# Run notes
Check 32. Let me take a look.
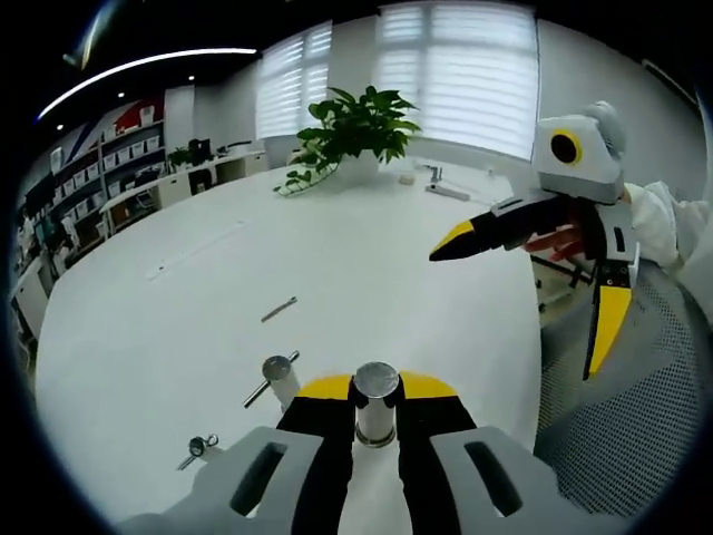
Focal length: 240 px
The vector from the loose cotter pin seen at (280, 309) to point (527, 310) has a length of 12.8 in.
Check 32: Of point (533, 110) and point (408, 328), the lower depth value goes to point (408, 328).
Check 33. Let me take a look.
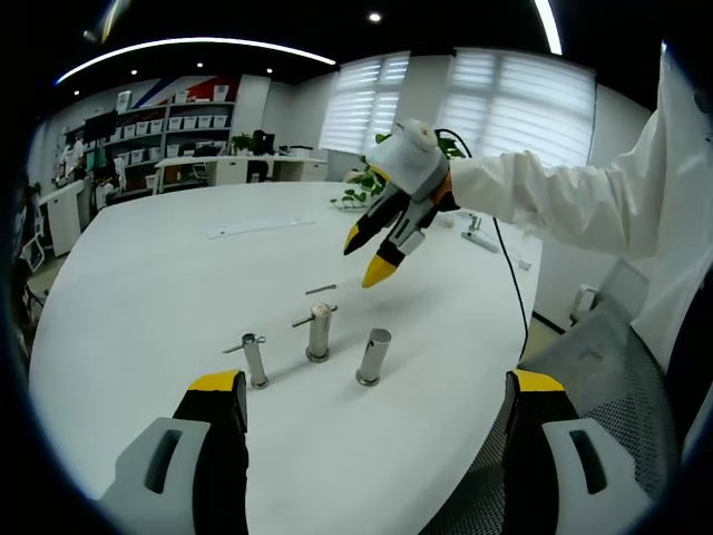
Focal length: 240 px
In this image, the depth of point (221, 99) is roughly 117.2 in.
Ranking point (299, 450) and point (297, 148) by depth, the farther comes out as point (297, 148).
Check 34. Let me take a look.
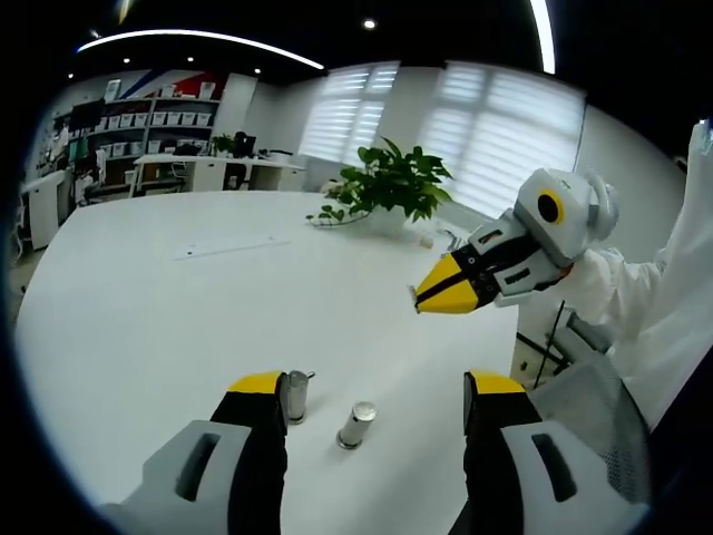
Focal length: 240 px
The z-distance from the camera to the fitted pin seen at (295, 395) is 6.7 in.
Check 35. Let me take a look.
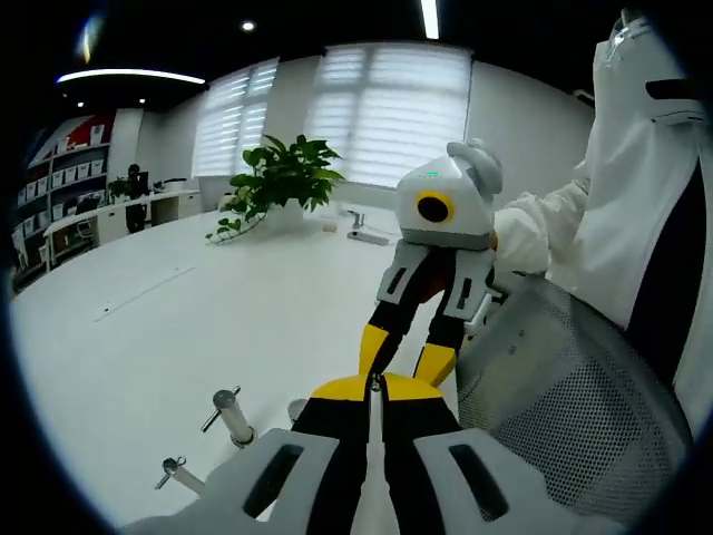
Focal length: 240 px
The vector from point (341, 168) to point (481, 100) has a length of 65.0 in.
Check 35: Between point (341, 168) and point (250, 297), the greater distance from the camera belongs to point (341, 168).
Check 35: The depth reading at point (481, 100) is 67.0 in.
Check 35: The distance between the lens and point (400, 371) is 11.1 in.
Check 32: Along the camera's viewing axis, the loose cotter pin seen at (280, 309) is 10.3 in out.
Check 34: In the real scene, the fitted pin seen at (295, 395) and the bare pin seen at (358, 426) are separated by 2.3 in, point to point.
